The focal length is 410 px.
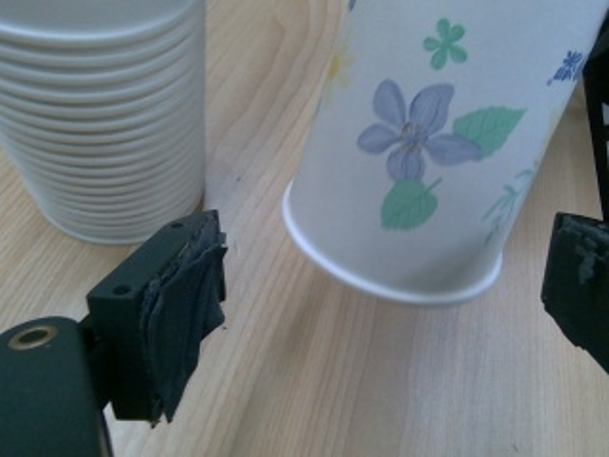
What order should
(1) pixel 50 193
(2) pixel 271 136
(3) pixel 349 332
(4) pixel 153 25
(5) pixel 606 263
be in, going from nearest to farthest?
1. (5) pixel 606 263
2. (4) pixel 153 25
3. (1) pixel 50 193
4. (3) pixel 349 332
5. (2) pixel 271 136

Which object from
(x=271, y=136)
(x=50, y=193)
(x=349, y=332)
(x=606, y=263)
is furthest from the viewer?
(x=271, y=136)

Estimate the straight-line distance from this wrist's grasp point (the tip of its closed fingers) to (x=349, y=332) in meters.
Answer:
0.081

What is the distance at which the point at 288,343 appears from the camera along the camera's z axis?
0.174m

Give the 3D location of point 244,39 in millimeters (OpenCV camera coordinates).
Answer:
(-39, -127, 279)

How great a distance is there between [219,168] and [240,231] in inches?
1.54

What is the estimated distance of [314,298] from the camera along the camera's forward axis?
0.615 ft

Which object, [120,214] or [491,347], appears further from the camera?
[491,347]

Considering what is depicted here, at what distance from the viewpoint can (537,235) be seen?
0.235m

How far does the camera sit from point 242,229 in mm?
200

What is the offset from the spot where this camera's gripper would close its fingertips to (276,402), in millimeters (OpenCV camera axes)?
(-31, 61, 50)

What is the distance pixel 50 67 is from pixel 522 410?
214 millimetres

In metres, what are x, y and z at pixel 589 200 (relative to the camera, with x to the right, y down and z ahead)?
(0.192, -0.019, 0.261)

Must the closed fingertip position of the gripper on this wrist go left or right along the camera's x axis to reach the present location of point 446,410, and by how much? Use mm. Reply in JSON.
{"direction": "right", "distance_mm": 40}

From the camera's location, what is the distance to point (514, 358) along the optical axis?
0.189 meters

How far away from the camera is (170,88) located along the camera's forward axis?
5.09 inches

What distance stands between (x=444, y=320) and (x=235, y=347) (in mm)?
98

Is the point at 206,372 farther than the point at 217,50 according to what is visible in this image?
No

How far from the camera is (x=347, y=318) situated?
0.185m

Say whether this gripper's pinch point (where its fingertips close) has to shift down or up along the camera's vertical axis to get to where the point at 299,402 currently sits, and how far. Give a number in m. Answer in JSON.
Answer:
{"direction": "down", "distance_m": 0.062}

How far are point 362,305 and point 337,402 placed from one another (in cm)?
4.4

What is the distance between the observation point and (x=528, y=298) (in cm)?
21.0

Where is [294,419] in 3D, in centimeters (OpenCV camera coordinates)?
(-0.4, 7.3, 15.9)

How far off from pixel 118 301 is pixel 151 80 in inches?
3.16

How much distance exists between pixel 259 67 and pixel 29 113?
168mm

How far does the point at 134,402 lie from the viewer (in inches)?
2.73

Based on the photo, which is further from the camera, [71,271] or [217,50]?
[217,50]
